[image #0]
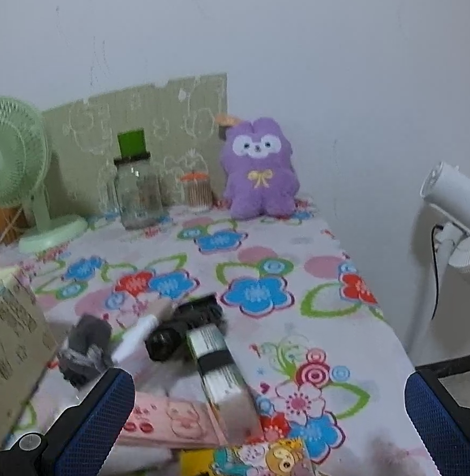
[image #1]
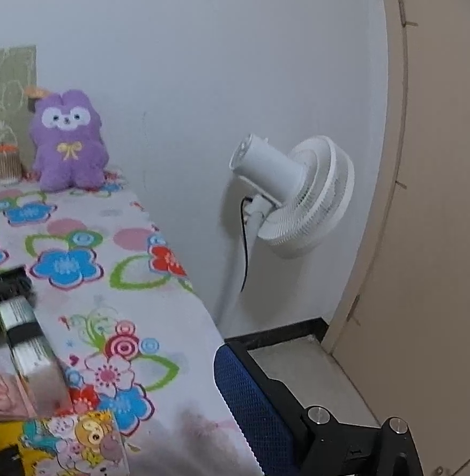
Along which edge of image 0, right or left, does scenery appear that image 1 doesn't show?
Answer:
left
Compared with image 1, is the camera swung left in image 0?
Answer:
yes
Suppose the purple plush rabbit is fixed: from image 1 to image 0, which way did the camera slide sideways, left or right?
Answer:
left
